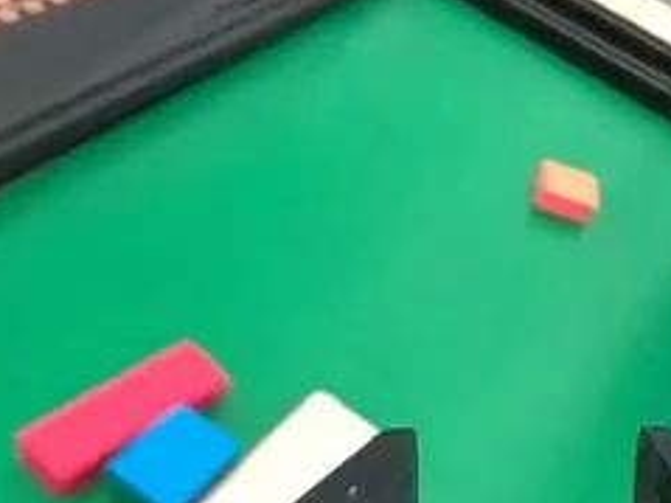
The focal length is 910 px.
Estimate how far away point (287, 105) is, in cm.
50.6
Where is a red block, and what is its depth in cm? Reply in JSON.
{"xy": [71, 442], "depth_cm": 31.6}
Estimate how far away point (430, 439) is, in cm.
38.5
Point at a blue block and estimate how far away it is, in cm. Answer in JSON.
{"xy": [175, 459], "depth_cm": 31.7}
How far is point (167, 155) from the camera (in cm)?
45.1
